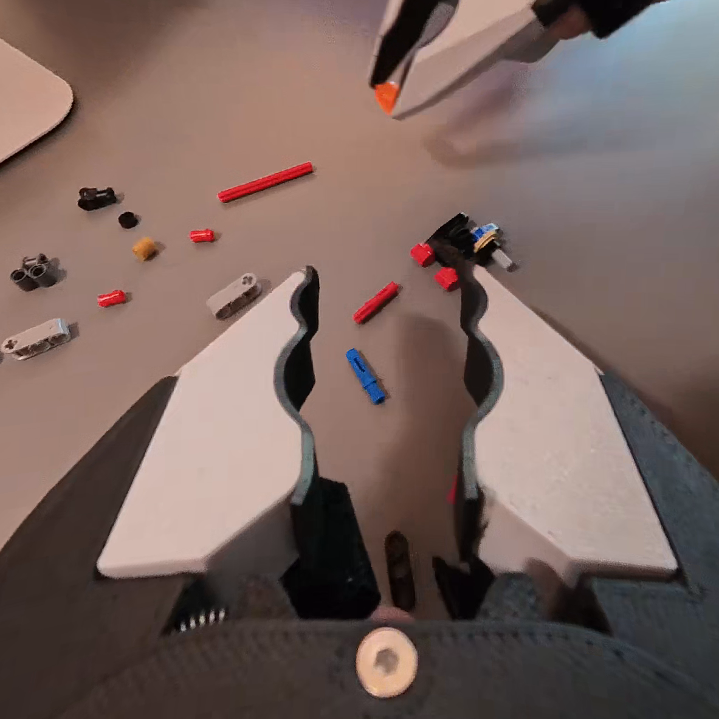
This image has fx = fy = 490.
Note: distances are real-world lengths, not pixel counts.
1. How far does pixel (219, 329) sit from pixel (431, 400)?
approx 93 millimeters
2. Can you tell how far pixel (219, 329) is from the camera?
I'd estimate 210 millimeters.
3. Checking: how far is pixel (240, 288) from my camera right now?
About 207 millimeters from the camera.
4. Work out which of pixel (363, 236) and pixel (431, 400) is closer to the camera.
Pixel (431, 400) is closer to the camera.
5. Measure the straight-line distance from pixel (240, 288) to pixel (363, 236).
It comes to 60 millimeters.
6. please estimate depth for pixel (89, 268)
I'd say 229 millimeters.
